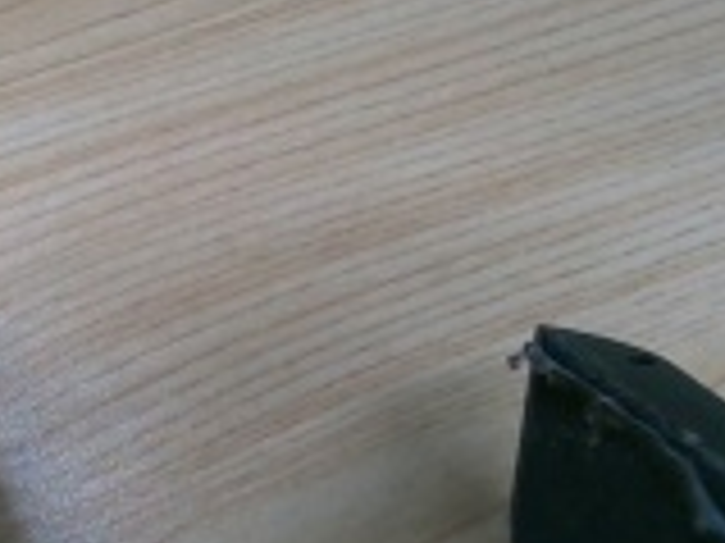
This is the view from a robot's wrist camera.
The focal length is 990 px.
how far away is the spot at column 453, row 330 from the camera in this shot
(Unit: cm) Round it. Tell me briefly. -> Roughly 13 cm from the viewpoint.
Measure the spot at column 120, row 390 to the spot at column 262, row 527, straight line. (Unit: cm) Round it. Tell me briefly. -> 2 cm or so.
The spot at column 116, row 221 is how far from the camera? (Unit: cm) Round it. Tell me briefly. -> I'd say 13 cm.
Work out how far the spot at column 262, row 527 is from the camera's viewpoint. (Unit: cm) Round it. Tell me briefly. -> Estimated at 11 cm.
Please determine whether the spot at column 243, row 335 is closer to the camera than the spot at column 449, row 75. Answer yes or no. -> Yes.
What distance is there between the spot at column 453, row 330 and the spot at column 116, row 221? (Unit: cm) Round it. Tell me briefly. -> roughly 4 cm
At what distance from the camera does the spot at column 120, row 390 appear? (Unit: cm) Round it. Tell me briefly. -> Around 11 cm.
